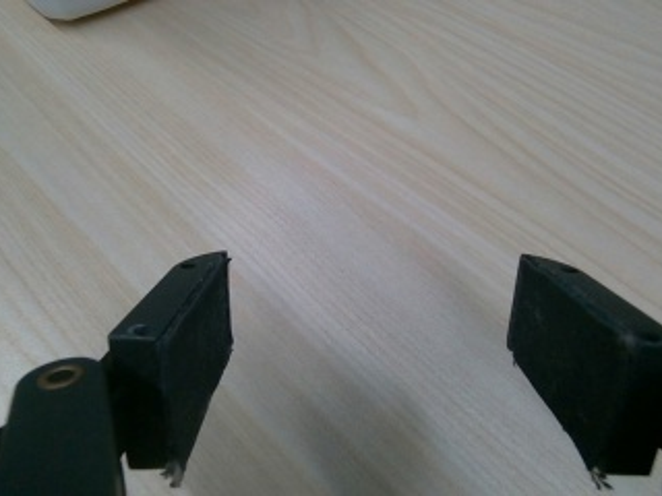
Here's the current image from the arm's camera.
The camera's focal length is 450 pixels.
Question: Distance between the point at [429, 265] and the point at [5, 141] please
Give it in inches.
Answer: 6.5

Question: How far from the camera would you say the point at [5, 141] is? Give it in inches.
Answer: 6.6

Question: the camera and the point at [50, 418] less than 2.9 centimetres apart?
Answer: No

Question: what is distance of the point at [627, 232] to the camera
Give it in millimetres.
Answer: 174

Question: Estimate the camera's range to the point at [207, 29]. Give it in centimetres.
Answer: 20.9

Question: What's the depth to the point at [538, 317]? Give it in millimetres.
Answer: 90

